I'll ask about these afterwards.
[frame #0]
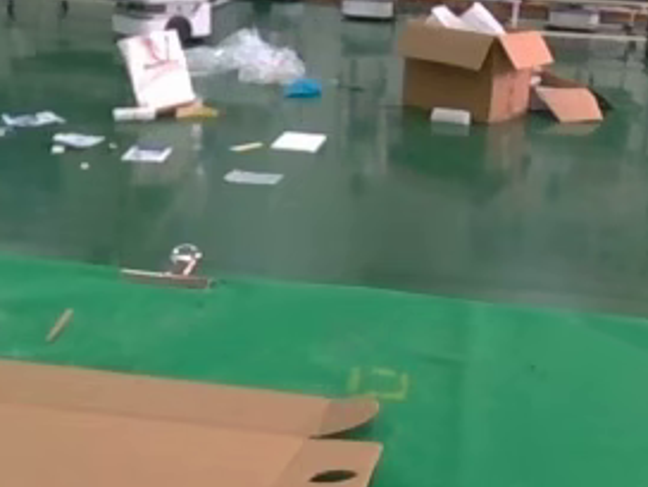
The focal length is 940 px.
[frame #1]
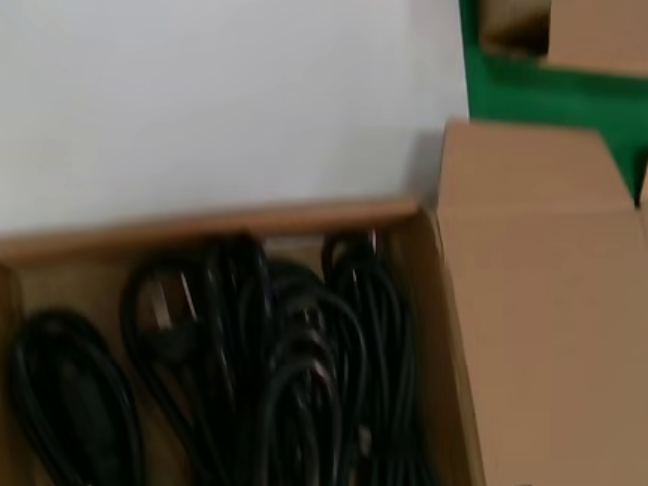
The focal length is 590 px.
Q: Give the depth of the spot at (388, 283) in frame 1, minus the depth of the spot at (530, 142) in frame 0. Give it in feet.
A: -12.1
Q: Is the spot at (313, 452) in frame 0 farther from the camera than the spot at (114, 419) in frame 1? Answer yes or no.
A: Yes
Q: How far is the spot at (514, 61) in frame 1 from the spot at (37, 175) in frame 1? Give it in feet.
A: 0.9
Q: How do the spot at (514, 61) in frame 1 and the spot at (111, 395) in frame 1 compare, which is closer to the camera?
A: spot at (111, 395) in frame 1
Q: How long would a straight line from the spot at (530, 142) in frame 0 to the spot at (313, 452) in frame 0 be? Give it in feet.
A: 11.8
